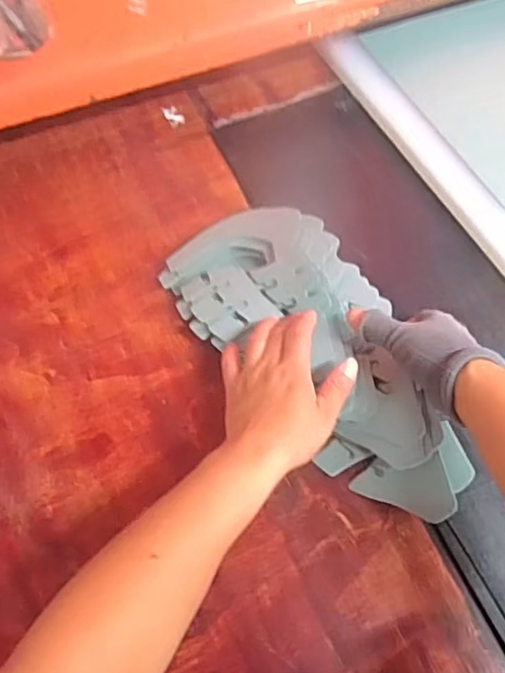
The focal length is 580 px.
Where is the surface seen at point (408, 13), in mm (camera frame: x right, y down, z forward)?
(165, -344, 648)

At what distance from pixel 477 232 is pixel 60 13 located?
42.7 centimetres

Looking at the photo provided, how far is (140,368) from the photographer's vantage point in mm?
519

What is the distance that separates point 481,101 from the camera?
0.72 m

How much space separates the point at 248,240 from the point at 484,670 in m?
0.39

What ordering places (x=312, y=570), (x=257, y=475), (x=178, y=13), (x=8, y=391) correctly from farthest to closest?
(x=178, y=13) > (x=8, y=391) > (x=312, y=570) > (x=257, y=475)

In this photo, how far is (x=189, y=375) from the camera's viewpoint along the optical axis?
515mm

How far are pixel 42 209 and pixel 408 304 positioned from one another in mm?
386

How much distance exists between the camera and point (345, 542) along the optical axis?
449 millimetres

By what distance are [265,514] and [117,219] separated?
0.34 meters

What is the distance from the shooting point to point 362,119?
2.108 feet

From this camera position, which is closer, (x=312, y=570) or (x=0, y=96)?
(x=312, y=570)

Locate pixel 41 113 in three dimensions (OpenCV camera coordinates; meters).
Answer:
(-0.208, -0.217, 0.567)

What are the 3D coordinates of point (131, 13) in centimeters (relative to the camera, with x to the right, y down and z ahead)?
(-11.2, -29.6, 54.3)

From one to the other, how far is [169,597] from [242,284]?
0.915 feet

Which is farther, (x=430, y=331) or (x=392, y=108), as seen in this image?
(x=392, y=108)

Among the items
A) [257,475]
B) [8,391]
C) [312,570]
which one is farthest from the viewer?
[8,391]

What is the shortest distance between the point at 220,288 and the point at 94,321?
4.90 inches

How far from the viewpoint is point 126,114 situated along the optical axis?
0.67m

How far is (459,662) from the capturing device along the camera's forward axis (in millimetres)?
412

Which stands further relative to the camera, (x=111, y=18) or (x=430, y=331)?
(x=111, y=18)

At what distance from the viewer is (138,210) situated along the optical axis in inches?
24.03

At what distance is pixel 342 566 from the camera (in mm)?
441
